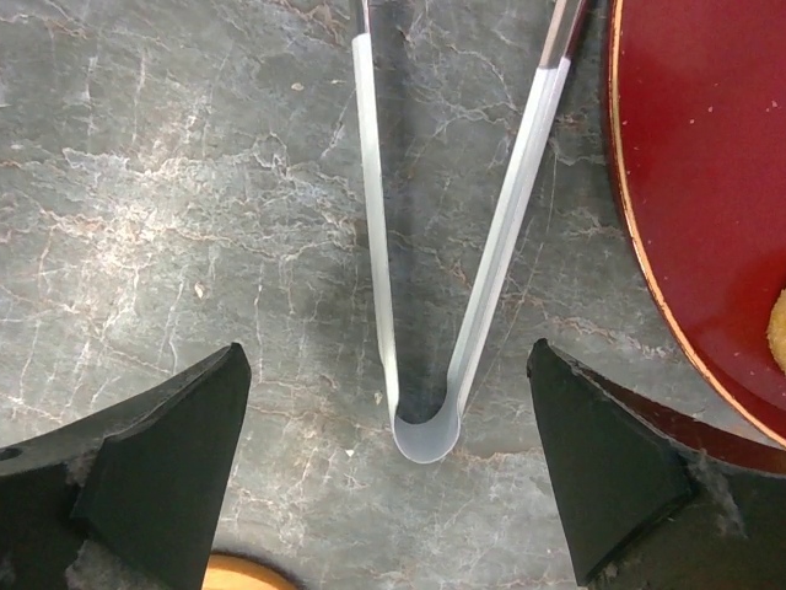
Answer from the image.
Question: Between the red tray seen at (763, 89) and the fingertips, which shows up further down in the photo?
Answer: The fingertips

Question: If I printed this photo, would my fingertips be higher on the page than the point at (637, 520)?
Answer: Yes

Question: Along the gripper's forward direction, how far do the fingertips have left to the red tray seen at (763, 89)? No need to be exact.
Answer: 80 millimeters

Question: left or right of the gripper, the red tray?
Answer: Right

